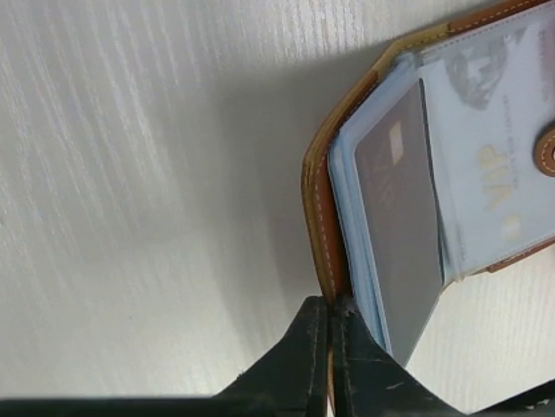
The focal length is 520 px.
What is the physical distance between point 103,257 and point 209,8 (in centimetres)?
8.1

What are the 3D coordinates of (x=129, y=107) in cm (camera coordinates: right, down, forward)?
(-4.1, -2.8, 15.4)

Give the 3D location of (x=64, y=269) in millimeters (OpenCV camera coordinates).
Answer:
(-65, 19, 165)

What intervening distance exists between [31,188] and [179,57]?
0.056 meters

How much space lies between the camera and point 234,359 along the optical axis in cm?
19.7

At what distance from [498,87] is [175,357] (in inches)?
5.85

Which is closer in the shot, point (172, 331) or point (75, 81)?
point (75, 81)

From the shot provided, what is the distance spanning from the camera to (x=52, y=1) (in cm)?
13.9

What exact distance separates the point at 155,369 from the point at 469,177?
0.133 metres

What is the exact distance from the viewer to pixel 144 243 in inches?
6.66

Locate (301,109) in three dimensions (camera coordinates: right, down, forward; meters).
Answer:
(0.008, -0.031, 0.169)

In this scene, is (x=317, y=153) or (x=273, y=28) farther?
(x=273, y=28)

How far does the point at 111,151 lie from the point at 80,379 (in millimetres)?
80

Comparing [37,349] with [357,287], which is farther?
[37,349]

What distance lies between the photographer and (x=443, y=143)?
0.581ft

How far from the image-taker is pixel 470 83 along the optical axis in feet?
0.565

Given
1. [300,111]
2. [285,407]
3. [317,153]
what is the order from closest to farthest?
[285,407] < [317,153] < [300,111]

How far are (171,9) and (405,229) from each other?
9.2cm

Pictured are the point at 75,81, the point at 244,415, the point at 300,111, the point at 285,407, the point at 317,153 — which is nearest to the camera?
the point at 244,415

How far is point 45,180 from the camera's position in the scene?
0.154 meters

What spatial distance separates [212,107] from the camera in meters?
0.160

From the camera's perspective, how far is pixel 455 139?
7.01 inches

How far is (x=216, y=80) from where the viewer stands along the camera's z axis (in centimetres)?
15.8
